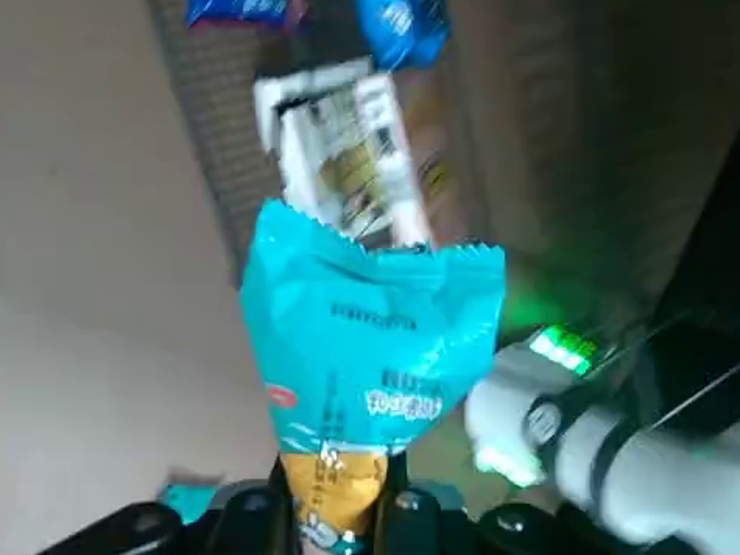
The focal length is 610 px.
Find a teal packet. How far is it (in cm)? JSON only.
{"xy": [373, 314], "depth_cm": 10.4}
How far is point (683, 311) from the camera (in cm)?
84.4
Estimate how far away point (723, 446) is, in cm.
45.6
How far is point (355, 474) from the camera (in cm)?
11.1
